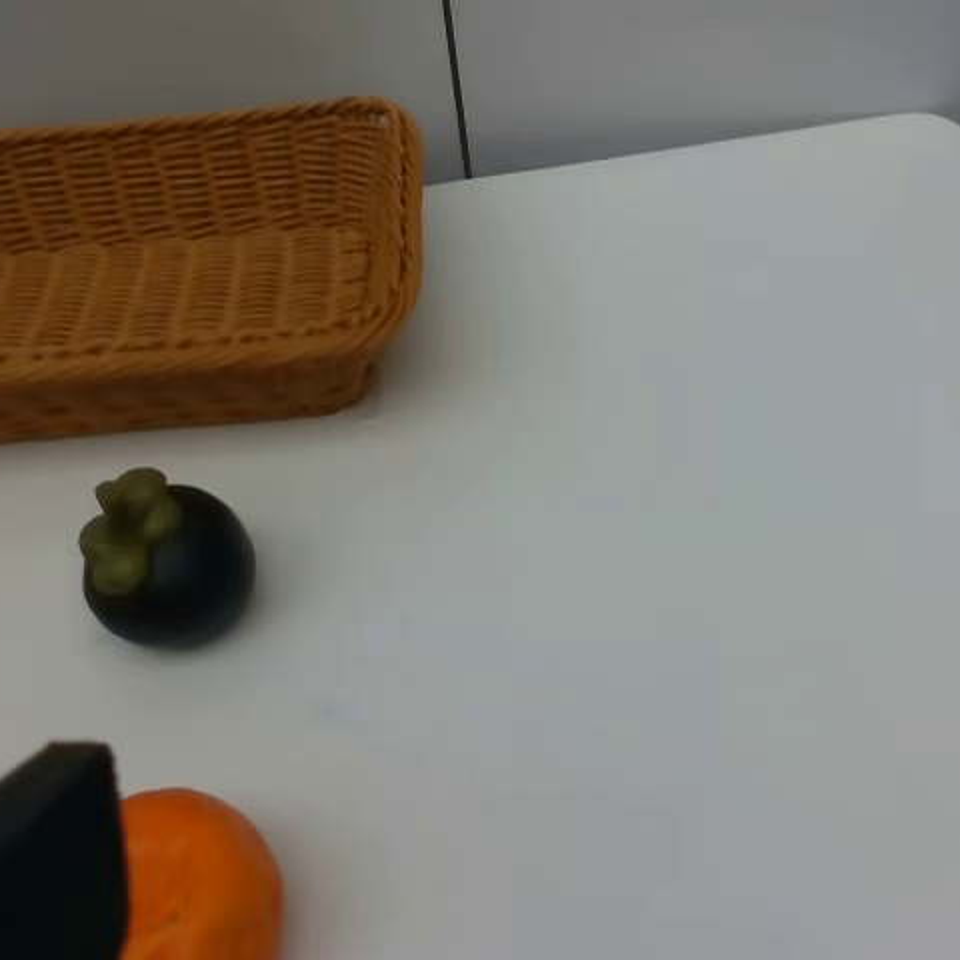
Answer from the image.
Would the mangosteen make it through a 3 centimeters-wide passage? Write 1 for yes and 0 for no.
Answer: 0
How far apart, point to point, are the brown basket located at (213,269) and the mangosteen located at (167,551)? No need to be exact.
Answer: 24 centimeters.
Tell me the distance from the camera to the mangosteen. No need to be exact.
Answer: 44 centimeters.
